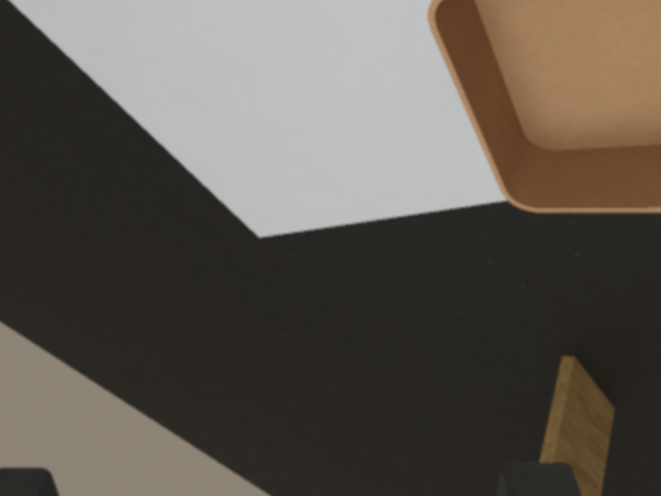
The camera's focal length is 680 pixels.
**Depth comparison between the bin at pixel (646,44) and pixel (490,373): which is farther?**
Pixel (490,373)

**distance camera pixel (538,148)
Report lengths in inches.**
~17.9in

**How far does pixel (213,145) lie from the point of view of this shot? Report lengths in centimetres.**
~61.0cm

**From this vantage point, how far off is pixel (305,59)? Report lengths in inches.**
~18.8in

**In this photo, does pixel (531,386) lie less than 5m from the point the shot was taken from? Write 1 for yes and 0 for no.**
1

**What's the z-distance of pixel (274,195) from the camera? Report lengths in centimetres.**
~64.0cm

